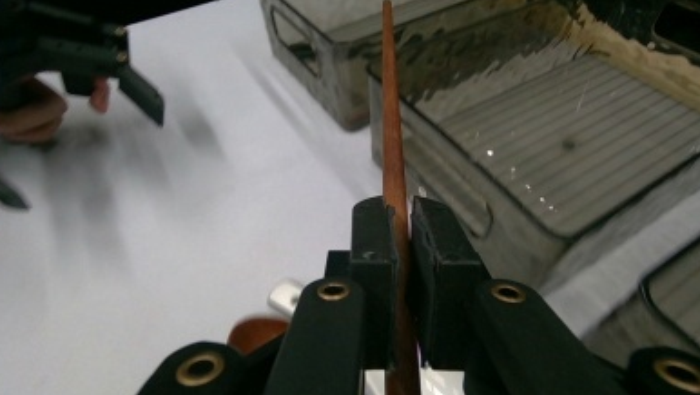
What's the range from the camera to the surface at column 588, row 19?
A) 33.2 centimetres B) 112.5 centimetres C) 61.1 centimetres D) 18.1 centimetres
Answer:
A
closer one? the surface at column 597, row 105 / the surface at column 521, row 227
A) the surface at column 521, row 227 B) the surface at column 597, row 105
Answer:
A
distance from camera to the surface at column 548, row 53?
A) 58.7 centimetres B) 33.9 centimetres C) 176.8 centimetres D) 101.9 centimetres
Answer:
B
How far from the camera would you say the surface at column 673, row 48 is?
A) 17.0 centimetres B) 30.9 centimetres
Answer:
B
Distance from camera: which is greater, the surface at column 252, row 169 or the surface at column 655, row 229?
A) the surface at column 252, row 169 B) the surface at column 655, row 229
Answer:
A
